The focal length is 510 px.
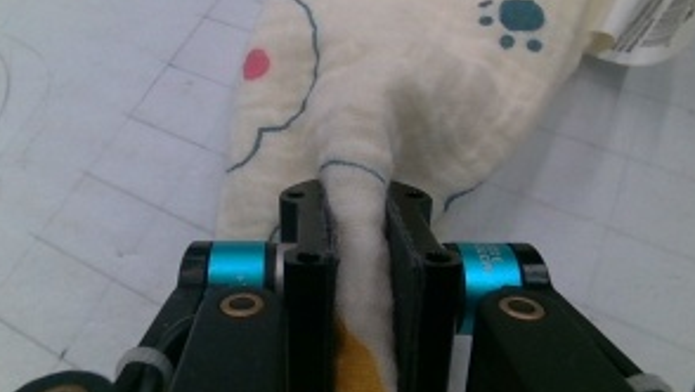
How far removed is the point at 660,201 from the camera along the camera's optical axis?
0.121 metres

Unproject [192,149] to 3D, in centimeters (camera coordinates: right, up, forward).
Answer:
(-4.0, 1.2, 12.8)

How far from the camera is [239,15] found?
15.1cm

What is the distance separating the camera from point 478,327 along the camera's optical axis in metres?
0.070

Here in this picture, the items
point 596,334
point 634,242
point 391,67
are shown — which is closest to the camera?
point 596,334

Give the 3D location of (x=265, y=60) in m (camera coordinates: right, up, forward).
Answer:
(-0.017, 0.027, 0.102)

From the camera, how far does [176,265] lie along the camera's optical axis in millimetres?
114

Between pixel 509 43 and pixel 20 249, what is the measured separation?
118mm

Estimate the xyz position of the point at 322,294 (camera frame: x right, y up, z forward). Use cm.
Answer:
(-0.4, -1.3, 7.0)

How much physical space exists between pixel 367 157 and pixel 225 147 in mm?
54

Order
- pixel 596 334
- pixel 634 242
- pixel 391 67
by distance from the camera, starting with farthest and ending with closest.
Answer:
1. pixel 634 242
2. pixel 391 67
3. pixel 596 334

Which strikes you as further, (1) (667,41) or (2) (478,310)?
(1) (667,41)

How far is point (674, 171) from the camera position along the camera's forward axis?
0.125 metres

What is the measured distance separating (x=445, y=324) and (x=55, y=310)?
0.286ft

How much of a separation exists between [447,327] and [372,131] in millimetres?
35

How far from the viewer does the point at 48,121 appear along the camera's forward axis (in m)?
0.133

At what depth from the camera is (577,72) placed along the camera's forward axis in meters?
0.139

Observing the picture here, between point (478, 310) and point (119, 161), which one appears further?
point (119, 161)

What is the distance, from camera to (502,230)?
118 millimetres

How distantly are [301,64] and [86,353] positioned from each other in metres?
0.076

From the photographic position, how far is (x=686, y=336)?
107 millimetres

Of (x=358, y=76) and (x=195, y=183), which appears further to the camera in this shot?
(x=195, y=183)
